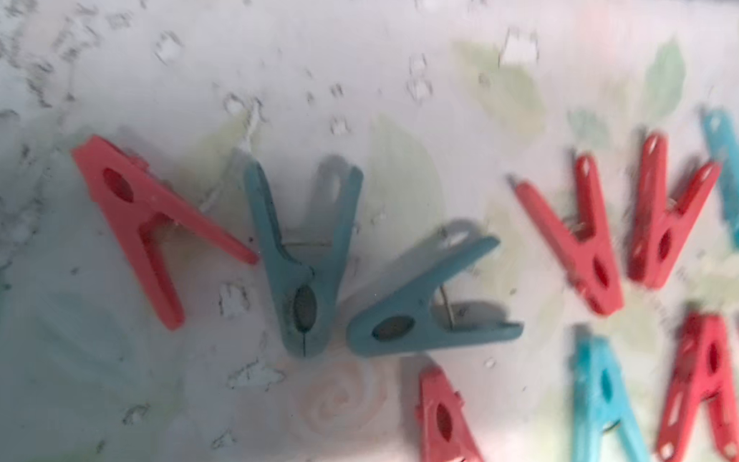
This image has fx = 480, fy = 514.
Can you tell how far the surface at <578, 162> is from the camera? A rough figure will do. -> 17 centimetres.
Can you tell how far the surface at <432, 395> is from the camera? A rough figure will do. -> 16 centimetres.
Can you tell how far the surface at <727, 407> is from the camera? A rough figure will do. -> 16 centimetres.
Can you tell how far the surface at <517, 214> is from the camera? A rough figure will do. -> 17 centimetres.
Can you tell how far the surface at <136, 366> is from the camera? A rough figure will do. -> 17 centimetres.
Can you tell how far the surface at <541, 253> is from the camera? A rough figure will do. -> 17 centimetres.
